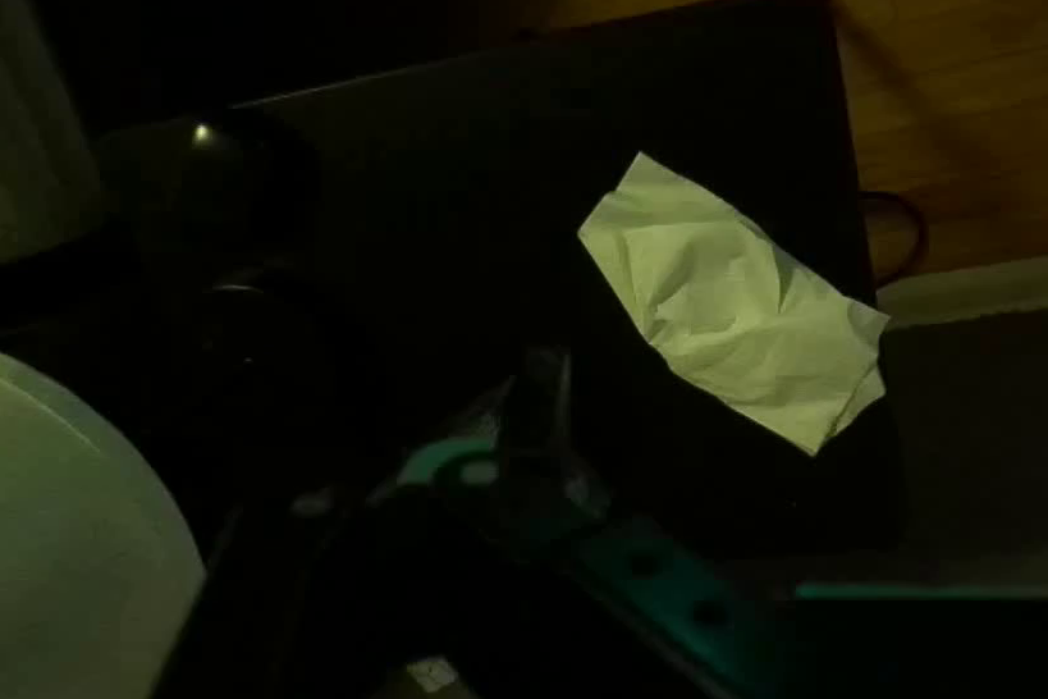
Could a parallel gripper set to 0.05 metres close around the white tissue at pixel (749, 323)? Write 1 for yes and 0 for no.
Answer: 0
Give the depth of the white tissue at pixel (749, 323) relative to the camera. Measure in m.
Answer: 0.612
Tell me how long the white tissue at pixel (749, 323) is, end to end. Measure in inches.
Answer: 8.6
